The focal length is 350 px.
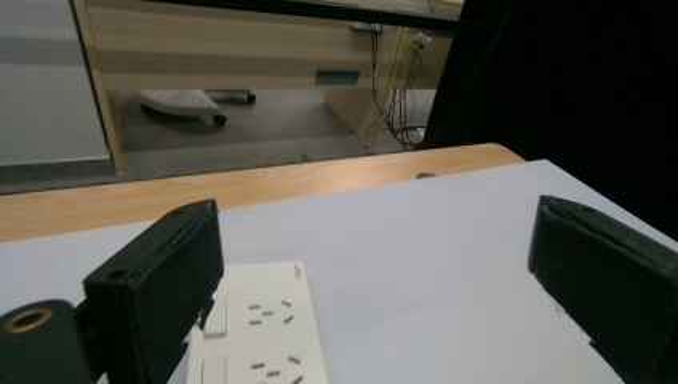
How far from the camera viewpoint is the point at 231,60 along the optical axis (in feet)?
4.23

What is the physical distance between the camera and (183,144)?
1.57m

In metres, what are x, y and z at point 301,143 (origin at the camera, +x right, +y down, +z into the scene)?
(-0.195, -0.252, 1.784)

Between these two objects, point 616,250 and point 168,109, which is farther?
point 168,109

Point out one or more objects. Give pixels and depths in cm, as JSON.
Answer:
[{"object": "strip", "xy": [267, 336], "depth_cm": 23.8}]

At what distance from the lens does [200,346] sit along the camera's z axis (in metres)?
0.22

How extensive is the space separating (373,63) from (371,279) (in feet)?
4.61

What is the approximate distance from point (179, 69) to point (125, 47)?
17.3cm

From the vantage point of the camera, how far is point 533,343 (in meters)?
0.30

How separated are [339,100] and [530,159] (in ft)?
3.78

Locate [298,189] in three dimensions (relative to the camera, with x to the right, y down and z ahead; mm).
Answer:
(-54, -4, 455)

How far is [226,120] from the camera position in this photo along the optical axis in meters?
1.78

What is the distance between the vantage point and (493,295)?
1.117 feet

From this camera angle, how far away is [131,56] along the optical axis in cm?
114.0

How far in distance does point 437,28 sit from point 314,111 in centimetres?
105.8

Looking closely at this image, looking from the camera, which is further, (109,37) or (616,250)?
(109,37)

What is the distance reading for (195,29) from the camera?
1175 mm

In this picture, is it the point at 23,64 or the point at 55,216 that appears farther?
the point at 23,64
